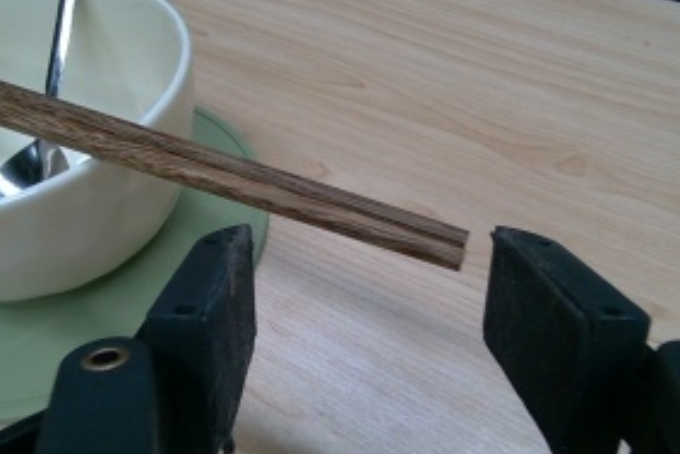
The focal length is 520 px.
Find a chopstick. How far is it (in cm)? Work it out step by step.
Pixel: (126, 145)
Edge pixels: (132, 169), (145, 128)
Span in the image = √((145 - 132)² + (169 - 128)²) = 43 px
True span ≈ 1.0 cm
Distance = focal length × true span / span in the image = 520 × 1.0 / 43 = 12.1 cm
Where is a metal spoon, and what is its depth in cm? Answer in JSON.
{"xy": [37, 162], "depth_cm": 17.6}
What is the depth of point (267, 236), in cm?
19.6
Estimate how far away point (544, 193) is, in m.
0.21
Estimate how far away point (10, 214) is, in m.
0.12
